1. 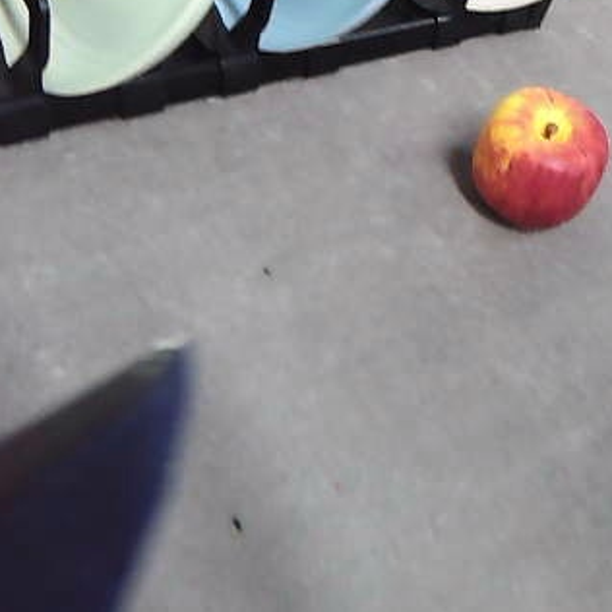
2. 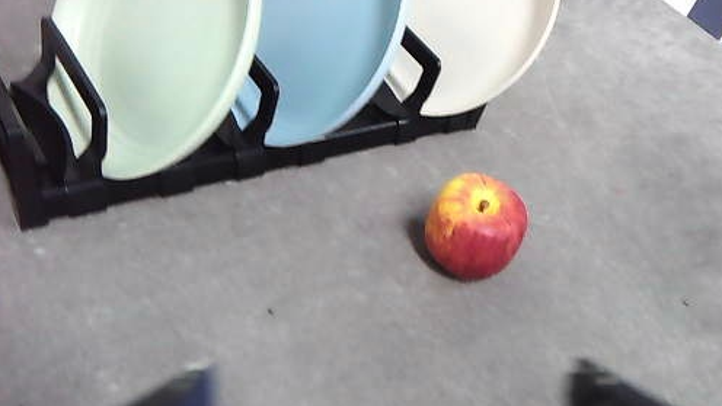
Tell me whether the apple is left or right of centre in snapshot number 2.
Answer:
right
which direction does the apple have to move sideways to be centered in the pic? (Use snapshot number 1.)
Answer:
left
